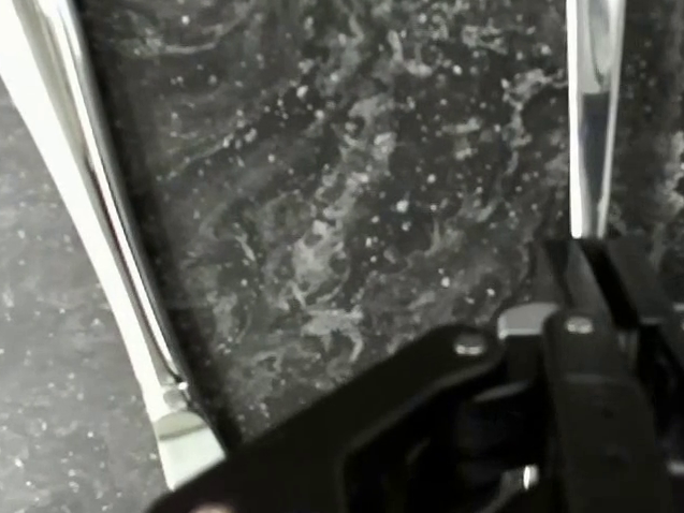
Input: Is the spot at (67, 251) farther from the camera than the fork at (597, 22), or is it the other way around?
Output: The spot at (67, 251)
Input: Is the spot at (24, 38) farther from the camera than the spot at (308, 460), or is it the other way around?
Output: The spot at (24, 38)
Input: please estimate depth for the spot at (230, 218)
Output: Approximately 18.8cm
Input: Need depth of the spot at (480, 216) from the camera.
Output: Approximately 17.4cm
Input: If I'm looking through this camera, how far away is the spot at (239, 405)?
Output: Approximately 19.6cm
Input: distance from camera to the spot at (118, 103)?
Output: Approximately 18.9cm
